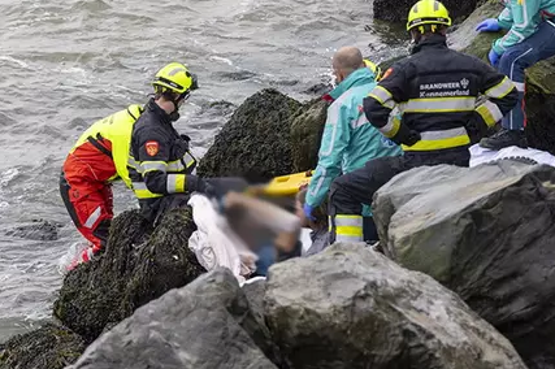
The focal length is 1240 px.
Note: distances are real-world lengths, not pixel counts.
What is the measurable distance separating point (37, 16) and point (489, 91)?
12636 mm

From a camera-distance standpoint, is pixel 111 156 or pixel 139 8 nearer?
pixel 111 156

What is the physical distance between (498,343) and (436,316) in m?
0.35

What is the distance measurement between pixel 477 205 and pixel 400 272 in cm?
77

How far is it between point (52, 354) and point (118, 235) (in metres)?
1.80

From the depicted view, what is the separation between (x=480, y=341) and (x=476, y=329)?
9 cm

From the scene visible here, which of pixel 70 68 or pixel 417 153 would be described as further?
pixel 70 68

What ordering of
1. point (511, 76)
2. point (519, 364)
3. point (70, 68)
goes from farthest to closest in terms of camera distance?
point (70, 68), point (511, 76), point (519, 364)

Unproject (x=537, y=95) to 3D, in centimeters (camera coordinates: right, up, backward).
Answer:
(228, 78, -1090)

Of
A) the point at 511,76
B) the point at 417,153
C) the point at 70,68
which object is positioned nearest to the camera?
the point at 417,153

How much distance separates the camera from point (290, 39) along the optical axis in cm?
1859

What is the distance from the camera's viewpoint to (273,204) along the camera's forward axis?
10.1m

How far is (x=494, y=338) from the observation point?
19.3ft

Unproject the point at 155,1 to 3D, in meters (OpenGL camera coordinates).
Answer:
(-2.02, 3.02, -20.49)

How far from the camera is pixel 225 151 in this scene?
11493 millimetres

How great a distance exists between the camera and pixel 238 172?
11.4 m

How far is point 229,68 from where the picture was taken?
1756cm

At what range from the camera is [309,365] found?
5.85 meters

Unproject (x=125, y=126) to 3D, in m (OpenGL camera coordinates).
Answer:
(-1.28, 0.49, -10.50)

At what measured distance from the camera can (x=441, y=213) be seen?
6.68 m

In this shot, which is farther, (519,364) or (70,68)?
(70,68)

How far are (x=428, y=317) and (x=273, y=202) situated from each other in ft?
14.6

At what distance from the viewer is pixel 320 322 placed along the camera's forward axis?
5695 millimetres
